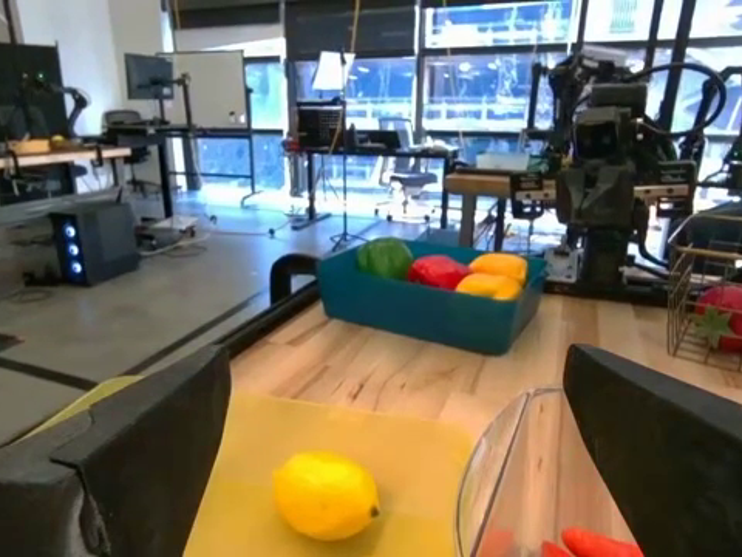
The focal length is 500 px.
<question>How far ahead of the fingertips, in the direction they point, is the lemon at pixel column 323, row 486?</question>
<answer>5.2 in</answer>
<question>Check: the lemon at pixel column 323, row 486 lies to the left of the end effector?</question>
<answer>yes</answer>
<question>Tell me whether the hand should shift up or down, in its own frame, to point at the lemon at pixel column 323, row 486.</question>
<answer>down</answer>
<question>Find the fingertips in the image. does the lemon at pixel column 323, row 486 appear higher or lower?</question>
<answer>lower</answer>
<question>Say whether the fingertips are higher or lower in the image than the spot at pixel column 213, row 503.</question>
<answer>higher</answer>
